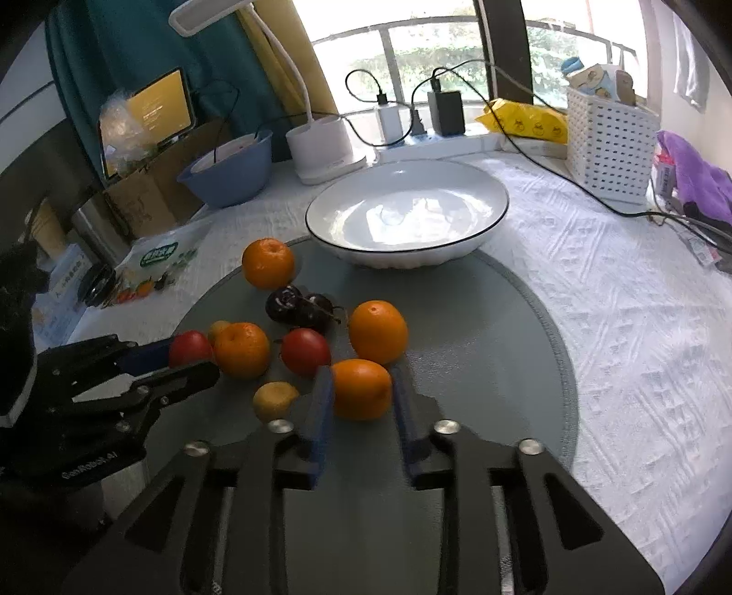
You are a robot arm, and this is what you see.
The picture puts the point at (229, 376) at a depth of 165 mm.
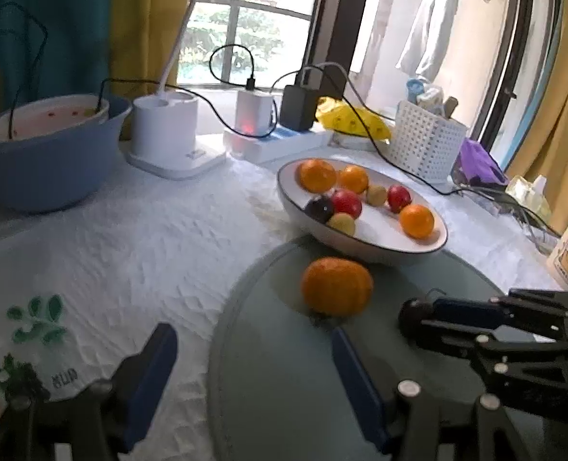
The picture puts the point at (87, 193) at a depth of 218 mm.
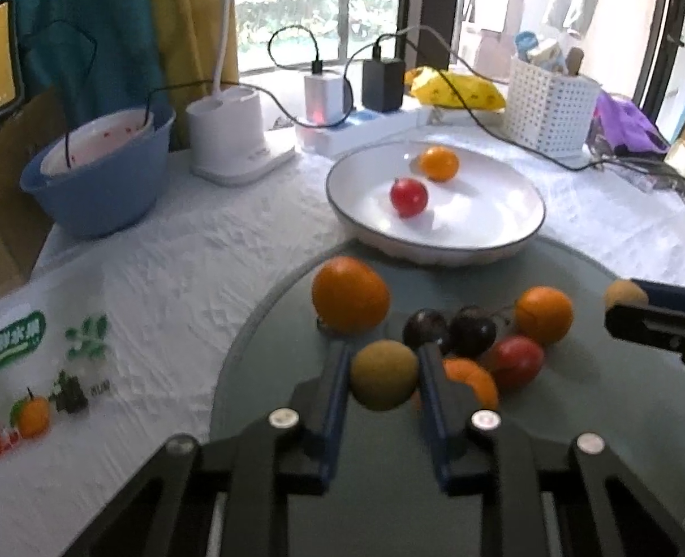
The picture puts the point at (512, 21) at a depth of 1523 mm.
